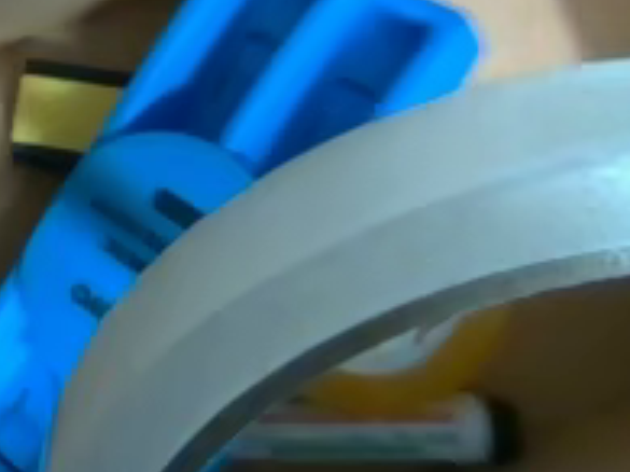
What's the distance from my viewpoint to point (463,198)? From the viewpoint of this photo, point (463,198) is 72 millimeters away.
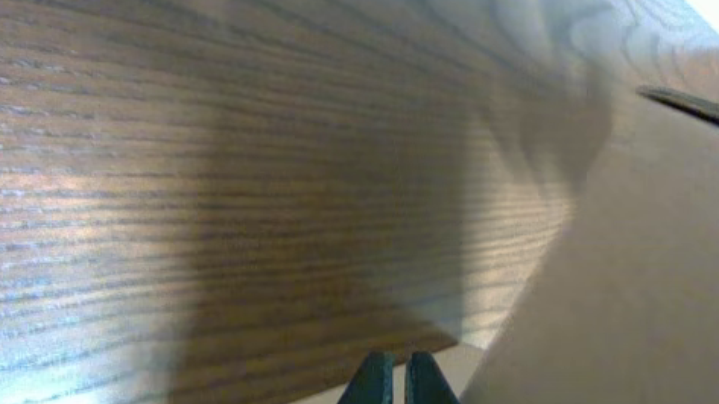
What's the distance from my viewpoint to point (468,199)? From the viewpoint of this photo, point (468,199) is 310 millimeters away.
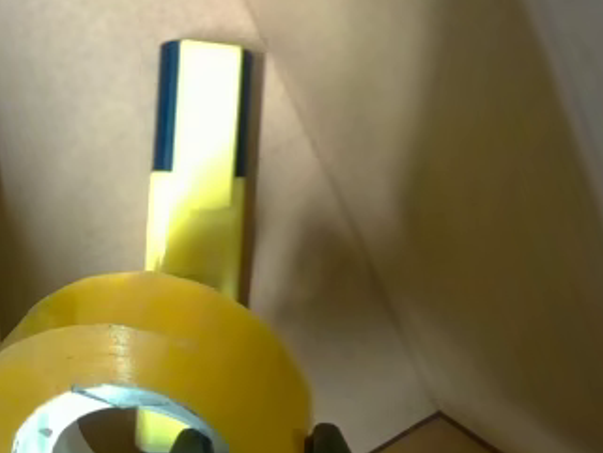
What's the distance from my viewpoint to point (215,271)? From the viewpoint of this photo, point (215,271) is 156 millimeters away.
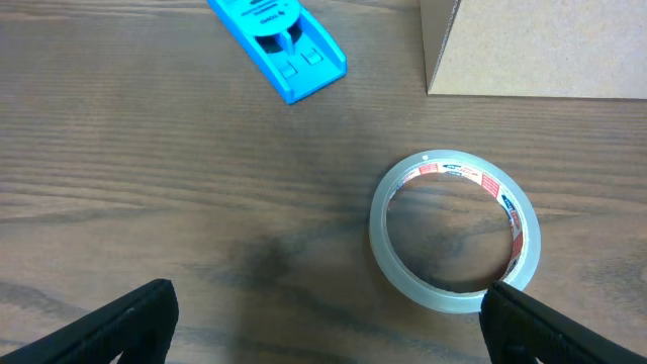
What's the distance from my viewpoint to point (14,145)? From the viewpoint of this photo, point (14,145) is 236 millimeters away.
